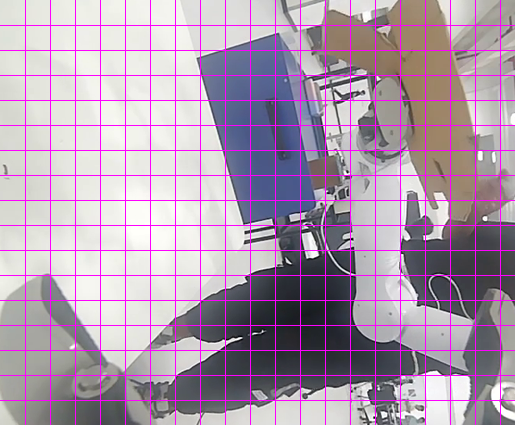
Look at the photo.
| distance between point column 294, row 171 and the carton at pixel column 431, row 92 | 62 cm |
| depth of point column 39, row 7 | 41 cm |
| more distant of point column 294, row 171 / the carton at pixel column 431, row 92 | point column 294, row 171 |
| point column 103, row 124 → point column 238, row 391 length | 86 cm |
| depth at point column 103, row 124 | 46 cm |
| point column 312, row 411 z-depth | 332 cm |
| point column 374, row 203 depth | 57 cm |
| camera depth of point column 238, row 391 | 104 cm |
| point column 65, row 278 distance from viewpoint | 35 cm |
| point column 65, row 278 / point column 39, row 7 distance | 27 cm |
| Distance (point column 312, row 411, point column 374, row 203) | 339 cm |
